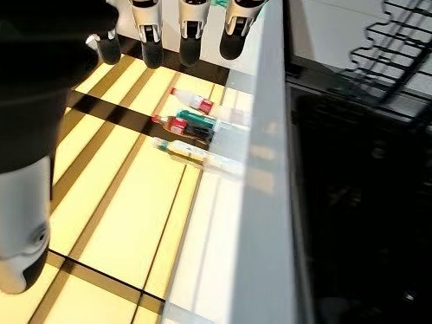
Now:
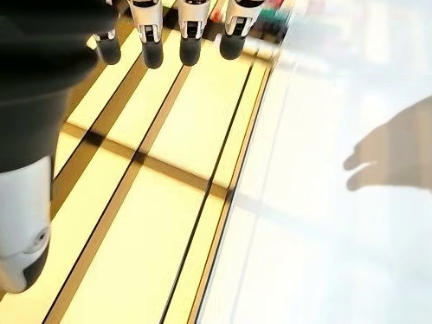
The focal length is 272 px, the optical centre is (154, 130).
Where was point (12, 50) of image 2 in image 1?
on the gripper
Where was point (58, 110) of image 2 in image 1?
on the gripper
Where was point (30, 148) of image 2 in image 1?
on the gripper
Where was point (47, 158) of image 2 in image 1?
on the gripper
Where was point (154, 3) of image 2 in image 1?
on the gripper
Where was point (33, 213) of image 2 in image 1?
on the gripper
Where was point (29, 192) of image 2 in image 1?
on the gripper
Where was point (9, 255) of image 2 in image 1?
on the gripper
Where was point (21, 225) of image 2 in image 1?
on the gripper
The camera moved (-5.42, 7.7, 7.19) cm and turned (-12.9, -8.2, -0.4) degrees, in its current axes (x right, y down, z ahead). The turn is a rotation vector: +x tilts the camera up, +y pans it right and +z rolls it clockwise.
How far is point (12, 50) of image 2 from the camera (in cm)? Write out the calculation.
Match in image 1: it moves with the camera, so can't triangulate
Depth by eye ≈ 5.2 cm
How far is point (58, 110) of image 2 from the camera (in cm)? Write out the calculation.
Match in image 1: it moves with the camera, so can't triangulate
Depth by eye ≈ 6.5 cm
